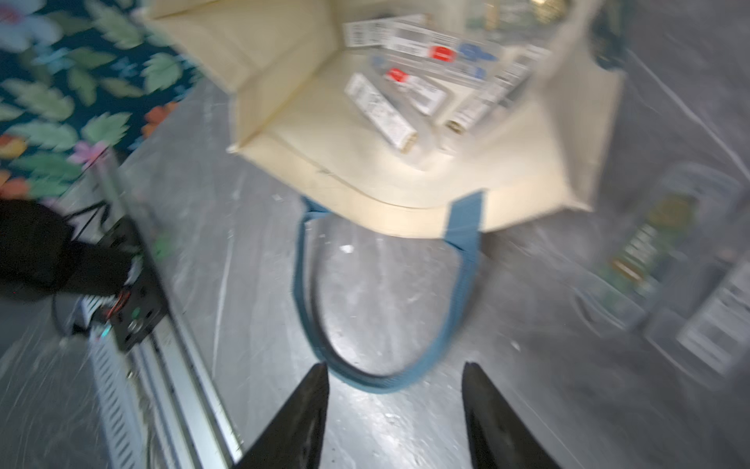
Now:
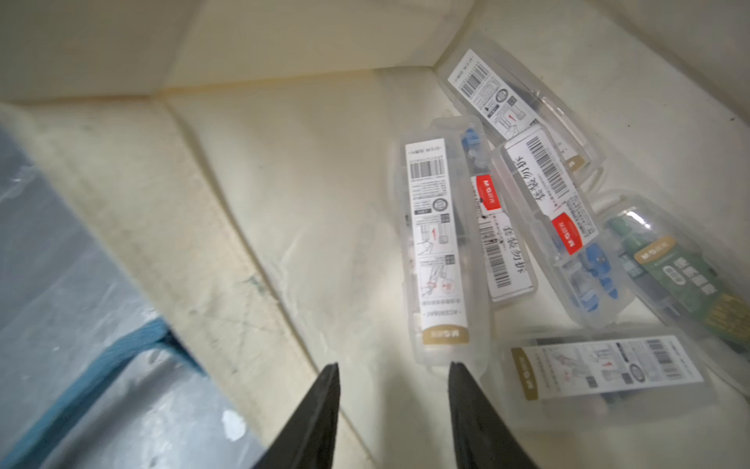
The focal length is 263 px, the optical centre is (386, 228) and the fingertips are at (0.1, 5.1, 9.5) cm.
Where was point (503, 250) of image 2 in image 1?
[421, 92]
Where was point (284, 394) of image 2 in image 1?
[360, 207]
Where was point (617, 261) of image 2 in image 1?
[485, 42]
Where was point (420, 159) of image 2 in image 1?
[353, 89]
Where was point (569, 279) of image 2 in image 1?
[460, 72]
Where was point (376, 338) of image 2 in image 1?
[388, 174]
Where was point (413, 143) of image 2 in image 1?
[347, 86]
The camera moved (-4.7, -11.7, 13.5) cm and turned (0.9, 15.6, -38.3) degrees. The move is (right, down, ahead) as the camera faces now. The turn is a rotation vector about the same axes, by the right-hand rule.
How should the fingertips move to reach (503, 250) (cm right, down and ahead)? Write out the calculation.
Match in image 1: (421, 92)
Lens distortion: small, but non-square pixels can throw off triangulation
Depth ≈ 16.7 cm
Right of the camera = (x - centre x) × depth / focal length = (503 - 386) × 16.7 / 263 = 7.4 cm
Down from the camera = (y - centre y) × depth / focal length = (250 - 228) × 16.7 / 263 = 1.4 cm
Offset = (right, down, depth) - fingertips = (7.4, 1.4, 16.7) - (0.1, 5.1, 9.5) = (7.3, -3.7, 7.2) cm
Would the fingertips close on that exact spot? no
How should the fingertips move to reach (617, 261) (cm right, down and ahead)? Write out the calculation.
Match in image 1: (485, 42)
Lens distortion: small, but non-square pixels can throw off triangulation
Depth ≈ 16.7 cm
Right of the camera = (x - centre x) × depth / focal length = (617 - 386) × 16.7 / 263 = 14.7 cm
Down from the camera = (y - centre y) × depth / focal length = (261 - 228) × 16.7 / 263 = 2.1 cm
Offset = (right, down, depth) - fingertips = (14.7, 2.1, 16.7) - (0.1, 5.1, 9.5) = (14.6, -3.0, 7.2) cm
Would the fingertips close on that exact spot? no
